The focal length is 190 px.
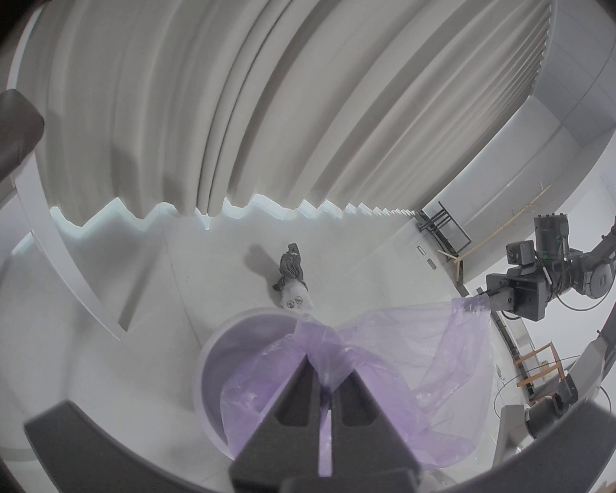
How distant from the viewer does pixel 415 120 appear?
0.758 m

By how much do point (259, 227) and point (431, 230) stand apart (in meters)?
2.662

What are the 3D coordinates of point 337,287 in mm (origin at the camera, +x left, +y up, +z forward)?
(-119, -166, 745)

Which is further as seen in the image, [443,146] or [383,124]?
[443,146]

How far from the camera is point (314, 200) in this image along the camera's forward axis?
37.92 inches

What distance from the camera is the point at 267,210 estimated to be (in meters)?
0.831

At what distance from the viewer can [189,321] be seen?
1.311 ft

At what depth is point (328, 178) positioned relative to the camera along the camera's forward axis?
87.1 cm

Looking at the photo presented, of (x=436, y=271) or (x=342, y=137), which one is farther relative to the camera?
(x=436, y=271)

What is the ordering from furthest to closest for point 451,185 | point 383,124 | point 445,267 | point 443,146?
point 451,185 → point 445,267 → point 443,146 → point 383,124

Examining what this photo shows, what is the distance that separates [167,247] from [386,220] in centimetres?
161.6

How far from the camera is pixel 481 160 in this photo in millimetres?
1923

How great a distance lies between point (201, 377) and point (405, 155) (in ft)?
4.447

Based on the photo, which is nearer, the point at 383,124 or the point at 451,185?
the point at 383,124

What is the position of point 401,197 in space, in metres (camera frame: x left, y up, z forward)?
(-0.884, 0.476, 1.647)

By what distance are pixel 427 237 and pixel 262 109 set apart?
2.387 metres

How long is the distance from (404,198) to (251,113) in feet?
5.608

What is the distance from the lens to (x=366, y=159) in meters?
0.926

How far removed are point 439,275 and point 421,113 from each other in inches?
55.65

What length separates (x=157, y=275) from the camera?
0.421 m

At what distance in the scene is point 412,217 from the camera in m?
2.313

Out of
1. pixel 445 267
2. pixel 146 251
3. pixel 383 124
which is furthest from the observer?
pixel 445 267

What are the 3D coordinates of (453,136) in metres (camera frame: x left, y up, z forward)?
(-1.078, 0.849, 1.062)
